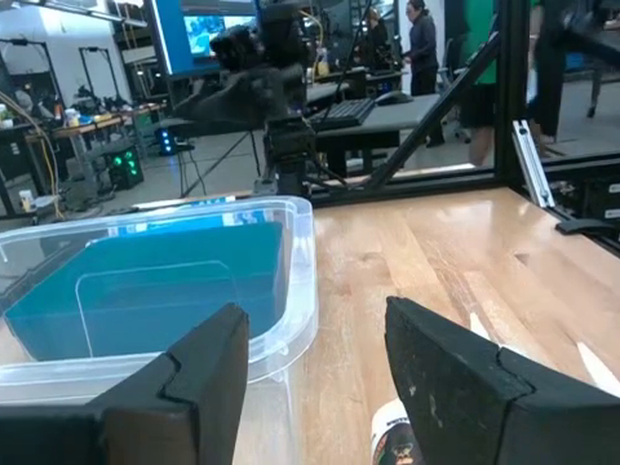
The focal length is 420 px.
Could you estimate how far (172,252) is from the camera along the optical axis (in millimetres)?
298

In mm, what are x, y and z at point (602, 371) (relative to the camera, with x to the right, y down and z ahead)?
(207, 99, 313)

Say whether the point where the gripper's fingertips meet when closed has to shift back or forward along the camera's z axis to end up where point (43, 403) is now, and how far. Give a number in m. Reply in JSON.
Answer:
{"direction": "forward", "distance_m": 0.030}

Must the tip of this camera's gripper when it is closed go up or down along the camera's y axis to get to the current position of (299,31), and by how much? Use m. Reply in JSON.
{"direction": "up", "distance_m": 0.288}

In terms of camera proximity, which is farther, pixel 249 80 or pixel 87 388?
pixel 249 80

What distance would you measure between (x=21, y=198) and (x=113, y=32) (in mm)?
2262

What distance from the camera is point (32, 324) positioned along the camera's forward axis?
0.283m

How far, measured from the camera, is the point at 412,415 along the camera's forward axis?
0.090 meters

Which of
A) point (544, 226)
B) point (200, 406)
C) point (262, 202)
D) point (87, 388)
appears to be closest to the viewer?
point (200, 406)

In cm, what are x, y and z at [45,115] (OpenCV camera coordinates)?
(-268.4, -119.0, 402.5)

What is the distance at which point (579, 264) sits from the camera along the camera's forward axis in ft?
1.491

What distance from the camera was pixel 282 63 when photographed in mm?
575

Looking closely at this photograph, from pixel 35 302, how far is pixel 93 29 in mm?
5505

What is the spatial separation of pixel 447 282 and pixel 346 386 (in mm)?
184

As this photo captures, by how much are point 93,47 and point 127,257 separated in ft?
17.972

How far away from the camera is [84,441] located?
1.31 inches

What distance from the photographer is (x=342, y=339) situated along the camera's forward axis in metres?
0.382

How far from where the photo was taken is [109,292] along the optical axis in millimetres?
305

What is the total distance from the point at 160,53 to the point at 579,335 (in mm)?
1178

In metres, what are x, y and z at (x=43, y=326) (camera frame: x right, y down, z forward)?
(-0.194, 0.068, 0.286)

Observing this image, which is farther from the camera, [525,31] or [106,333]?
[525,31]

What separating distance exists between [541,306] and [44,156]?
4.732 m

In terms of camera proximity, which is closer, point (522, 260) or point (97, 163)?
point (522, 260)

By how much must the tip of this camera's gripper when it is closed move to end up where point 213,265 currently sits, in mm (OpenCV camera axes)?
(-71, 4, 191)

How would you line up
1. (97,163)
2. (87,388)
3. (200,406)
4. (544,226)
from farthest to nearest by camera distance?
(97,163), (544,226), (87,388), (200,406)

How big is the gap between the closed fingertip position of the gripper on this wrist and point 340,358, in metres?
0.263

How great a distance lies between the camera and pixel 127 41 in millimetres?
4787
